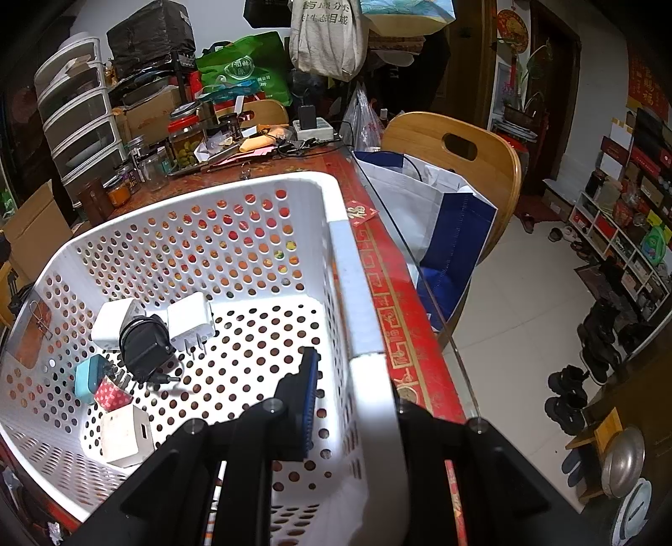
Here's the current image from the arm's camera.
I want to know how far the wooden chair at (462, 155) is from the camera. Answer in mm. about 548 mm
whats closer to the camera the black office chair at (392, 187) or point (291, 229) no black office chair in this image
